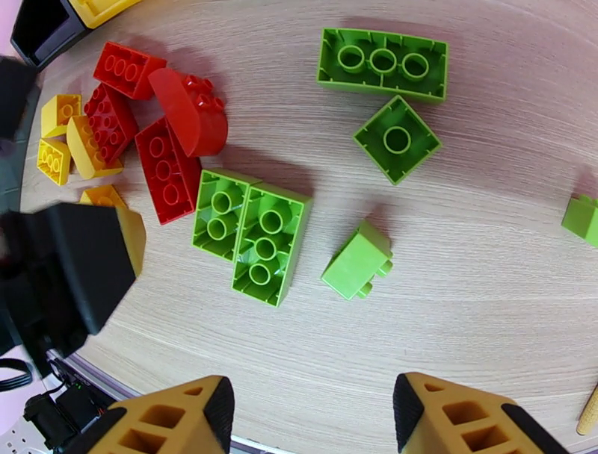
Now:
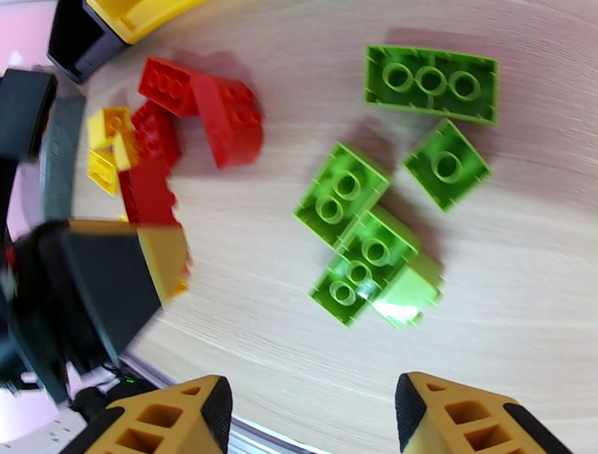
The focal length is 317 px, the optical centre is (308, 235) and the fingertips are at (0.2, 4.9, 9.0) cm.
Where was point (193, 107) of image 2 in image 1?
[148, 89]
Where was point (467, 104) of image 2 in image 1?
[418, 83]
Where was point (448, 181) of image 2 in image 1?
[398, 153]
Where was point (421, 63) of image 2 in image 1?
[374, 46]
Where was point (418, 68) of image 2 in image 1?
[371, 50]
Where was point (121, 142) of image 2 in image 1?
[74, 127]
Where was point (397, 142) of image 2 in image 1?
[348, 122]
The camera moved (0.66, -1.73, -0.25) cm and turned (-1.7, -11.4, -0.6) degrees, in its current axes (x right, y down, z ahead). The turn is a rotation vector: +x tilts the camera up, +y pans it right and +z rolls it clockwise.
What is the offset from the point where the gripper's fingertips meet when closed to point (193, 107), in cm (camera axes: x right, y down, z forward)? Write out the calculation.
Same point in image 1: (148, 89)
Lens distortion: too large to triangulate
Estimated depth: about 19.1 cm
Right of the camera: about -7.9 cm
Down from the camera: about -8.7 cm
Offset = (right, down, depth) - fingertips = (-7.9, -8.7, 19.1) - (0.2, 4.9, 9.0) = (-8.1, -13.6, 10.1) cm
Between the fingers? no
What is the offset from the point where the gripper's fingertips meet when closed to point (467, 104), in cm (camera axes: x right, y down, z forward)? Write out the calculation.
Same point in image 1: (418, 83)
Lens distortion: small
Corrected for the turn = (418, 83) rotated by (1.7, 11.4, 0.6) degrees = (499, 57)
Shift in y = 57 - 104 = -47 px
Pixels from centre = 57 - 235 = -178 px
Depth = (focal length * move down - pixels from centre * move ahead) / shift = (317 * (-1.73) - (-178) * (-0.25)) / (-47) = (-548.41 - 44.5) / (-47) = -592.91 / (-47) = 12.6 cm
Right of the camera: about 7.6 cm
Down from the camera: about -6.2 cm
Offset = (right, down, depth) - fingertips = (7.6, -6.2, 12.6) - (0.2, 4.9, 9.0) = (7.4, -11.1, 3.6) cm
Between the fingers? no
